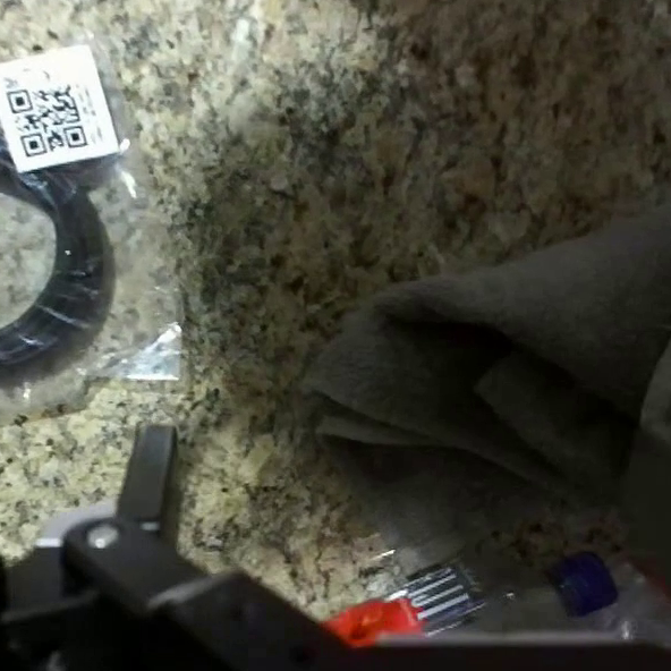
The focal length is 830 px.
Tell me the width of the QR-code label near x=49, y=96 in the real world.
about 2.0 in
